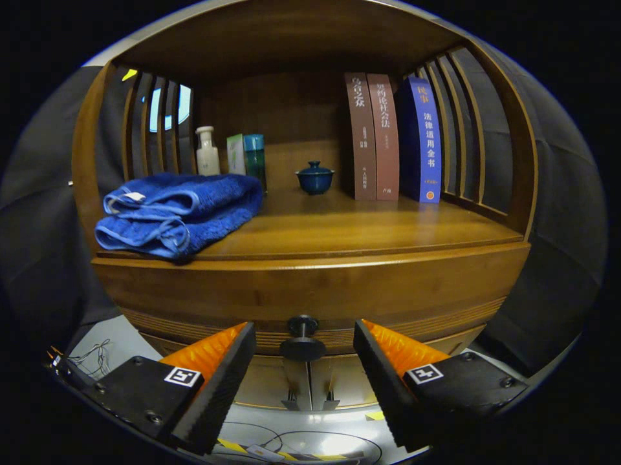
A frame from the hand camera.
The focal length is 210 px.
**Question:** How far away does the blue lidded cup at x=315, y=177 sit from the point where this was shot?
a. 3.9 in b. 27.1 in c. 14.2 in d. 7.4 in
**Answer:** c.

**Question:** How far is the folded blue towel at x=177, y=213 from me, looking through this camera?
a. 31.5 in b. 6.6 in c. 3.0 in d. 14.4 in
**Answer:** b.

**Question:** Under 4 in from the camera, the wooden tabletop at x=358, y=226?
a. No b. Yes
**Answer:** a.

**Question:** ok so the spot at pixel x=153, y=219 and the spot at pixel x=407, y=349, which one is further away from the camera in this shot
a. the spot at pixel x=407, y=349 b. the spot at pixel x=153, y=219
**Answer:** b.

